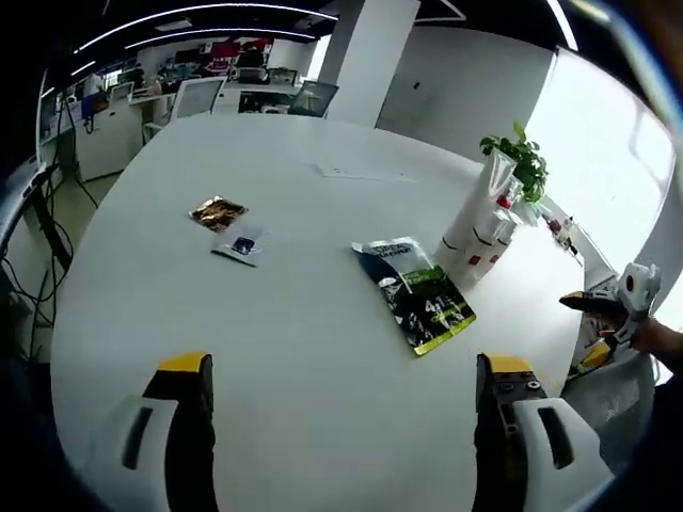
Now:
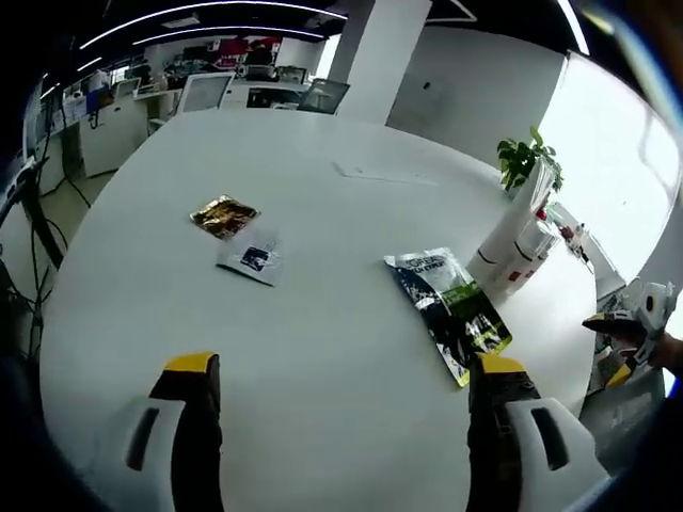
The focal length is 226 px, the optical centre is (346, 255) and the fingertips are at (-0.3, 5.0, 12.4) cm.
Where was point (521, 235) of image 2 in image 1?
[479, 221]
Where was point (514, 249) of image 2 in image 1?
[472, 234]
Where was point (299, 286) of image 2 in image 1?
[278, 267]
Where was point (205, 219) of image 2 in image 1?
[202, 215]
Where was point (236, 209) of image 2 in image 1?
[228, 207]
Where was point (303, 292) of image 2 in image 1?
[281, 272]
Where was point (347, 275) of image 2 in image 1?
[318, 259]
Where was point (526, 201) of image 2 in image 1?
[484, 188]
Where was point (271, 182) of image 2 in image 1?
[259, 184]
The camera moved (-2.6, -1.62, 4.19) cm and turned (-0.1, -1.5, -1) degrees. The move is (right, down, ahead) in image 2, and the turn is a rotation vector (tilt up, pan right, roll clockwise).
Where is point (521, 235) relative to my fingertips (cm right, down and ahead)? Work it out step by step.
In image 1: (479, 221)
Lens distortion: too large to triangulate
Estimated depth ≈ 20.1 cm
Right of the camera ≈ 20.1 cm
Down from the camera ≈ -2.3 cm
Offset = (right, down, depth) − fingertips = (20.1, -2.3, 20.1) − (-0.3, 5.0, 12.4) = (20.4, -7.3, 7.7) cm
Is that point where the fingertips would close? no
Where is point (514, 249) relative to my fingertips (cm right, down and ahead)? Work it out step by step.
In image 1: (472, 234)
Lens distortion: too large to triangulate
Estimated depth ≈ 20.6 cm
Right of the camera ≈ 19.4 cm
Down from the camera ≈ -0.7 cm
Offset = (right, down, depth) − fingertips = (19.4, -0.7, 20.6) − (-0.3, 5.0, 12.4) = (19.7, -5.7, 8.2) cm
Is that point where the fingertips would close? no
